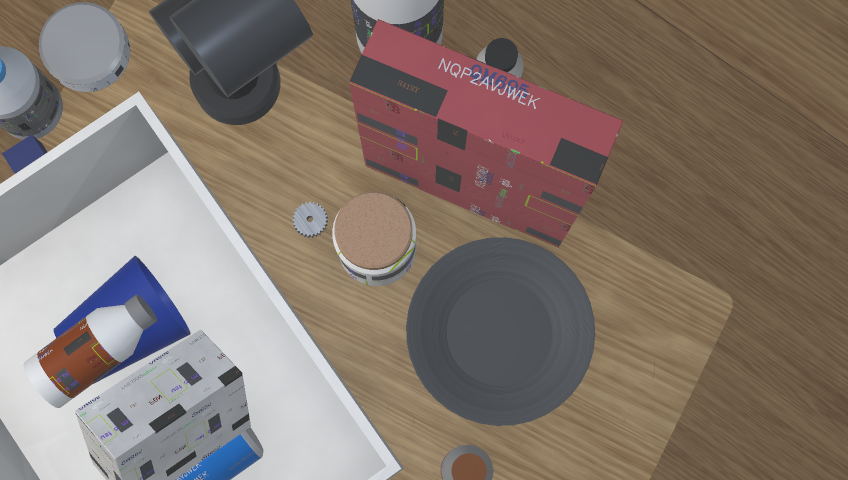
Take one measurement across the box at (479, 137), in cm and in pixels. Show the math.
Actual size ≈ 20.7 cm
Opposite edges: (349, 83), (595, 186)
Apparent size = sqrt((595 - 349)^2 + (186 - 83)^2) = 267 px
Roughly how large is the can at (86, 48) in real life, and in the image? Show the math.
Actual size ≈ 8.8 cm
Opposite edges: (53, 15), (116, 78)
Apparent size = sqrt((116 - 53)^2 + (78 - 15)^2) = 89 px
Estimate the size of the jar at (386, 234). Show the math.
Actual size ≈ 7.5 cm
Opposite edges: (336, 251), (414, 225)
Apparent size = sqrt((414 - 336)^2 + (251 - 225)^2) = 82 px
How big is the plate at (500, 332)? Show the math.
Actual size ≈ 18.1 cm
Opposite edges: (500, 237), (500, 425)
Apparent size = 425 - 237 = 188 px
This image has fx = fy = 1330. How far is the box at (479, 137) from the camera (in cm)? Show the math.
Distance = focal length * actual size / apparent size = 1330 * 20.7 / 267 = 103.1 cm
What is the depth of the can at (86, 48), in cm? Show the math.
Distance = focal length * actual size / apparent size = 1330 * 8.8 / 89 = 131.5 cm
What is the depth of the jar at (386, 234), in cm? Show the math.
Distance = focal length * actual size / apparent size = 1330 * 7.5 / 82 = 121.6 cm
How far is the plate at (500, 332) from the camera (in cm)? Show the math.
Distance = focal length * actual size / apparent size = 1330 * 18.1 / 188 = 128.0 cm
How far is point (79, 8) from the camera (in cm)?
132.3
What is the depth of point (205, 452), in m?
1.179
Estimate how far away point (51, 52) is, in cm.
131.6
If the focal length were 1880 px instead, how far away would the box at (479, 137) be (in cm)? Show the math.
Distance = focal length * actual size / apparent size = 1880 * 20.7 / 267 = 145.8 cm
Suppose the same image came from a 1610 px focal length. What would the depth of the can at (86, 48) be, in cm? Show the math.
Distance = focal length * actual size / apparent size = 1610 * 8.8 / 89 = 159.2 cm
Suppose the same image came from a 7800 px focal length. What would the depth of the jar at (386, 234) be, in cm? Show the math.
Distance = focal length * actual size / apparent size = 7800 * 7.5 / 82 = 713.4 cm
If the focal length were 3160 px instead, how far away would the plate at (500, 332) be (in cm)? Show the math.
Distance = focal length * actual size / apparent size = 3160 * 18.1 / 188 = 304.2 cm
